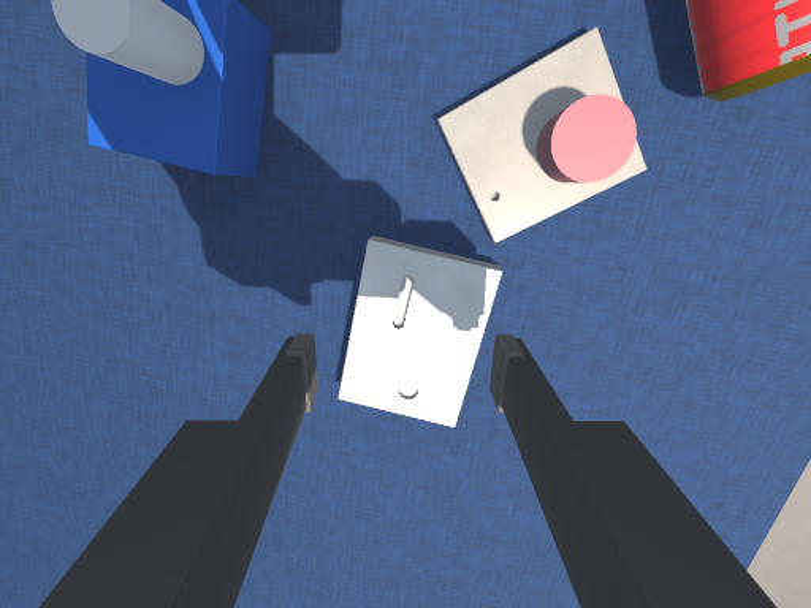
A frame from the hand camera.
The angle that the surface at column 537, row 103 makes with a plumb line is 90 deg.
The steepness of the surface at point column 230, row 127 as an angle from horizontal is 90 deg.
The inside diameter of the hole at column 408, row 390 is 10 millimeters.
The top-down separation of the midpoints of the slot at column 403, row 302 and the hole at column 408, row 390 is 46 millimeters.
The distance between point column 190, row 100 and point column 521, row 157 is 132 millimeters.
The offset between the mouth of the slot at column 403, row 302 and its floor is 4 millimeters.
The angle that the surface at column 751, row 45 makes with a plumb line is 30 deg.
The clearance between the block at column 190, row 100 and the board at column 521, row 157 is 79 millimeters.
